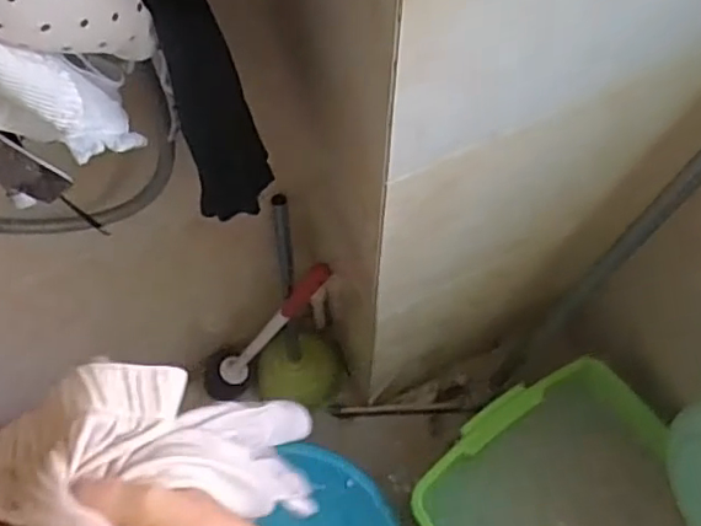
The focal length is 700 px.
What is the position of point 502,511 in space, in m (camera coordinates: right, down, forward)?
(0.243, 0.398, 1.122)

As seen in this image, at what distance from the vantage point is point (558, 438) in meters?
1.114

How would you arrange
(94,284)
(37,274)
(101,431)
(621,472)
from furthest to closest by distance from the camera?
(621,472)
(94,284)
(37,274)
(101,431)

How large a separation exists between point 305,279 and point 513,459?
0.452 m

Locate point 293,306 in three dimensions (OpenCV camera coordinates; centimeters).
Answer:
(-8.6, 6.6, 105.7)

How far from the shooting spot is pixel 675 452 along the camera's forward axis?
2.636ft

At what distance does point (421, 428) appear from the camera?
141.0cm

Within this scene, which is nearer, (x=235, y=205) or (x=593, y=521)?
(x=235, y=205)

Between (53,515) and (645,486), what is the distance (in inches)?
39.09

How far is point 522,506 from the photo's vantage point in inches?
43.92

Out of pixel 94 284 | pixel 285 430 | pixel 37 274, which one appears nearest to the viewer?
pixel 285 430

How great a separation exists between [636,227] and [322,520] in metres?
0.674

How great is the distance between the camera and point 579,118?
52.0 centimetres

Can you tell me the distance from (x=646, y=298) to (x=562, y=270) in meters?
0.351

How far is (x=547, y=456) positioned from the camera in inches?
43.93

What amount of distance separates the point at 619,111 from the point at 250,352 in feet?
2.635

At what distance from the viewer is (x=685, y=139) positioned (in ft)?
2.141

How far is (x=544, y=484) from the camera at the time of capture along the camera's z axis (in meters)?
1.113

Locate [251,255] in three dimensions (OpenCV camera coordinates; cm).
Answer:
(-16.5, -1.3, 117.3)

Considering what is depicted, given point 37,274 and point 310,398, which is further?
point 310,398

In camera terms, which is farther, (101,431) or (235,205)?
(235,205)

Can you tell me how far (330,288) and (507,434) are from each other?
1.215 feet

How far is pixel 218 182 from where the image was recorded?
0.533m
